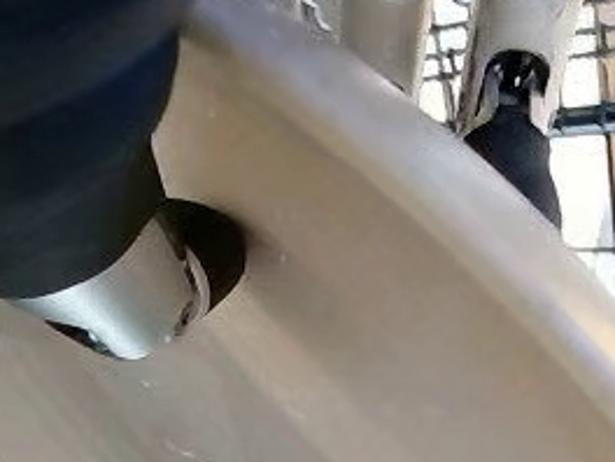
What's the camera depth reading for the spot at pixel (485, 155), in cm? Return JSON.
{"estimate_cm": 12.8}
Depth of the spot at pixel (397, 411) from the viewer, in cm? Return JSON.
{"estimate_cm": 12.3}
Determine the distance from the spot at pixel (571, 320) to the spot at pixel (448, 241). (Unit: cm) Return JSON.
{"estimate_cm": 1.4}
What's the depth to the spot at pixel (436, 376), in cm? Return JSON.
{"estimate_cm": 11.3}
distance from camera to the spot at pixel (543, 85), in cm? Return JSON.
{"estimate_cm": 13.4}
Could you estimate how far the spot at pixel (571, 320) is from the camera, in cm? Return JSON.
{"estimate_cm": 7.3}
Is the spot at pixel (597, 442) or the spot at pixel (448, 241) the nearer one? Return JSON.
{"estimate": "spot at pixel (448, 241)"}
